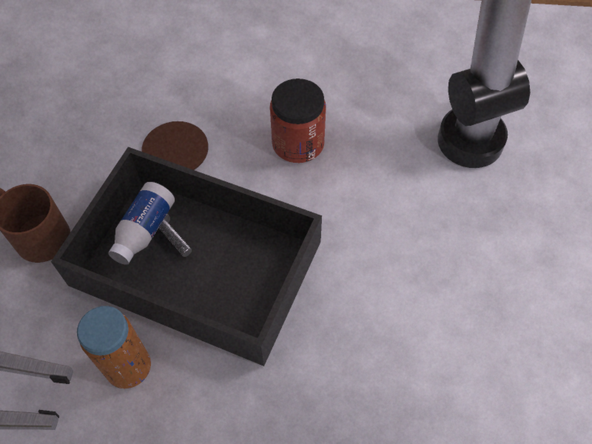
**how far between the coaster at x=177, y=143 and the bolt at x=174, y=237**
About 18.1 cm, straight-line.

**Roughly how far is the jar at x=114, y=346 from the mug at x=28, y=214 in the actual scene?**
Around 33.2 cm, point to point.

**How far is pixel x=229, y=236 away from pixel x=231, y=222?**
Just about 2.4 cm.

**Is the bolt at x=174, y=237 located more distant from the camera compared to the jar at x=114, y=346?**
Yes.

